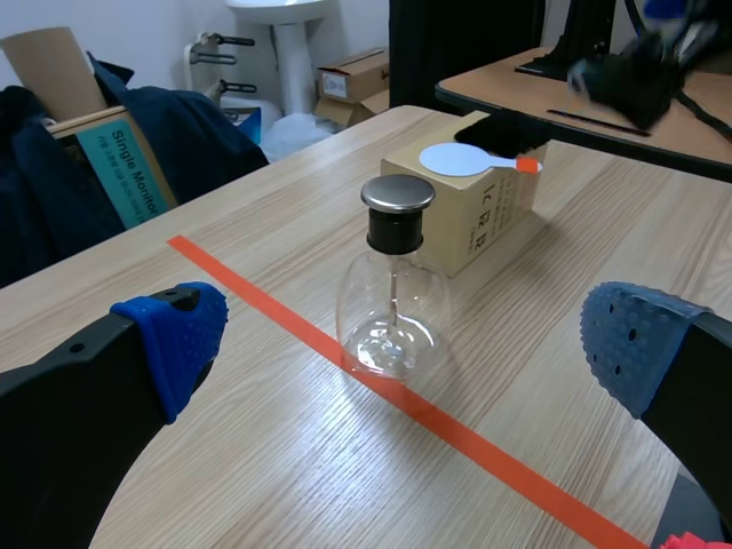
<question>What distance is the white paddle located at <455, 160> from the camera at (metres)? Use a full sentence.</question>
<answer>The white paddle located at <455, 160> lies at roughly 0.425 m from the camera.</answer>
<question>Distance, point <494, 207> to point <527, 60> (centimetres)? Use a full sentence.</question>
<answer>Point <494, 207> and point <527, 60> sit about 74.6 cm from each other.</answer>
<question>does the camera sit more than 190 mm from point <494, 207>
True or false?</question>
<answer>true</answer>
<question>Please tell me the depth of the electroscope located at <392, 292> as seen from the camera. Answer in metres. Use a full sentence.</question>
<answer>Measured from the camera, the electroscope located at <392, 292> is 0.328 m away.</answer>
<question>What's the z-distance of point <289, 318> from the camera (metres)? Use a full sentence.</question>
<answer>From where the picture was taken, point <289, 318> is about 0.425 m away.</answer>
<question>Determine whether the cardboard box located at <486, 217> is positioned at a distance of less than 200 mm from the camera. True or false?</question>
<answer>false</answer>
